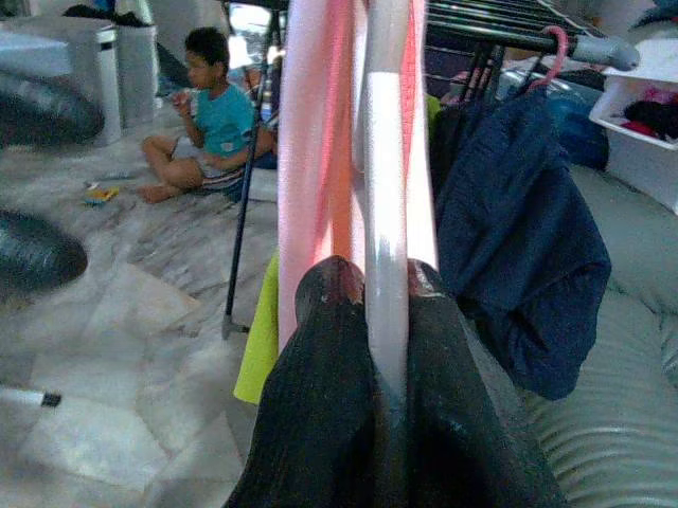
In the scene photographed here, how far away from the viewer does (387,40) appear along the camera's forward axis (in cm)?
7.8

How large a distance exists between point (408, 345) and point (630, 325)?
0.762 metres

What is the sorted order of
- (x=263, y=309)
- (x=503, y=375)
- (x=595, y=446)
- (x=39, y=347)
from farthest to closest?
(x=39, y=347) > (x=595, y=446) > (x=263, y=309) > (x=503, y=375)

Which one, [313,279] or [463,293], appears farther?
[463,293]

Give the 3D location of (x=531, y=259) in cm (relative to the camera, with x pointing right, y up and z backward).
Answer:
(19.7, -0.9, -43.8)

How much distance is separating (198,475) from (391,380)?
0.894m

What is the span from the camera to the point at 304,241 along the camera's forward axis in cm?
14.8

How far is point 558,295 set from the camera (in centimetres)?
42.9

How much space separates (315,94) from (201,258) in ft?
4.255

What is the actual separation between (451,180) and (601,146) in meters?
0.747

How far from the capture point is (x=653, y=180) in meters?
0.811

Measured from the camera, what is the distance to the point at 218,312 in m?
1.162

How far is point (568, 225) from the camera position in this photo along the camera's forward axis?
41.7 centimetres

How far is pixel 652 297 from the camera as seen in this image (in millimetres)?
733

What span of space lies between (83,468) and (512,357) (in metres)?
0.799

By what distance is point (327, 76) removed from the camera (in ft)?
0.436

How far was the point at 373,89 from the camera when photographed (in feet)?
0.246

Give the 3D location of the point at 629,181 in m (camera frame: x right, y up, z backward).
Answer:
(0.601, 0.145, -0.882)

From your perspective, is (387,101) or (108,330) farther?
(108,330)

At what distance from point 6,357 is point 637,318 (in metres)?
1.269

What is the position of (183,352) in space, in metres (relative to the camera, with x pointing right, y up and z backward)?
(-0.378, -0.247, -1.032)

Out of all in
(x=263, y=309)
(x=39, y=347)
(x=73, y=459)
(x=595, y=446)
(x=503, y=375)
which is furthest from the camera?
(x=39, y=347)
